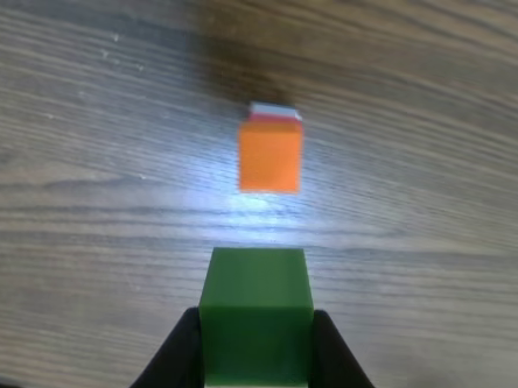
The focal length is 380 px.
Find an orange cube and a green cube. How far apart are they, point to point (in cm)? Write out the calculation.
Orange cube: pixel (270, 157), depth ~ 15.7 cm
Green cube: pixel (256, 314), depth ~ 8.6 cm
Offset in the image plane ~ 4.6 cm
Depth offset = 15.7 - 8.6 = 7.1 cm
Distance = sqrt(offset in the image plane**2 + depth offset**2) = sqrt(4.6**2 + 7.1**2) = 8.5 cm
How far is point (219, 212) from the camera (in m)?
0.248
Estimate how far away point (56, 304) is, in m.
0.276
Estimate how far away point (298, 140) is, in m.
0.155
